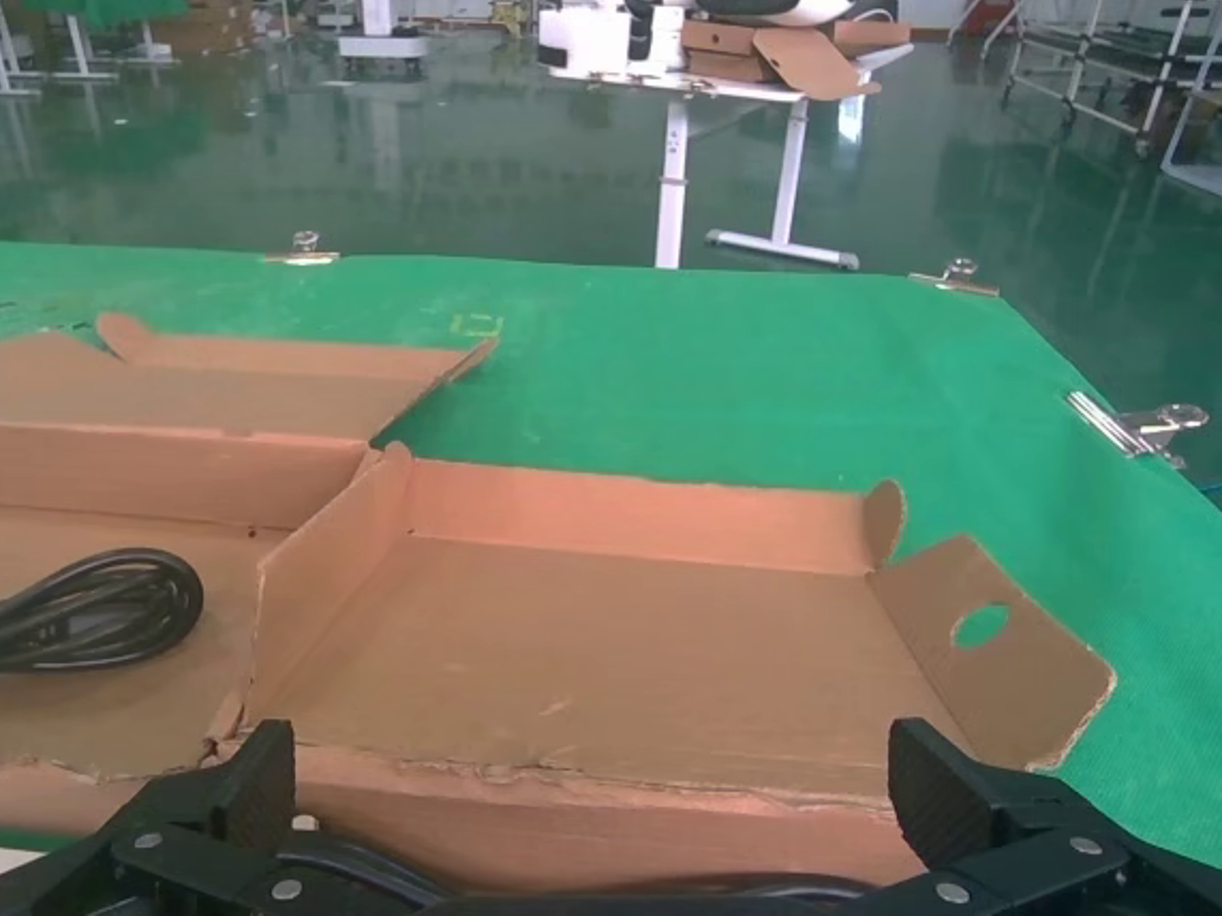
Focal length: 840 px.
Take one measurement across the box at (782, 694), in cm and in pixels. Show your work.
True size ≈ 25.6 cm
Endpoints: (256, 653), (1088, 718)
Apparent size = √((1088 - 256)² + (718 - 653)²) = 835 px
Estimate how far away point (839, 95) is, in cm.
166.9
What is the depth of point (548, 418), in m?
0.527
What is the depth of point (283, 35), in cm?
552.8
